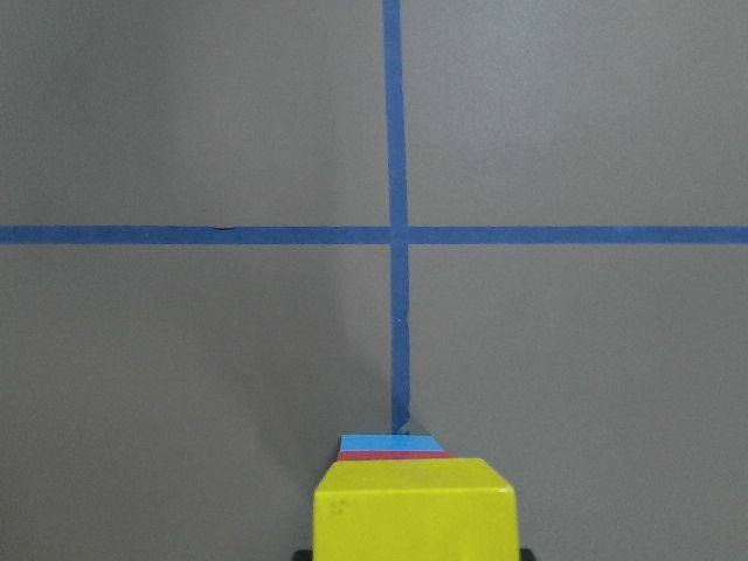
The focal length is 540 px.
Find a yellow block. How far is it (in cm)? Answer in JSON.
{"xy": [380, 508], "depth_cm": 14.6}
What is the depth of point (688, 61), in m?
0.312
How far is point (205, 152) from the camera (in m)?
0.298
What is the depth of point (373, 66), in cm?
30.5
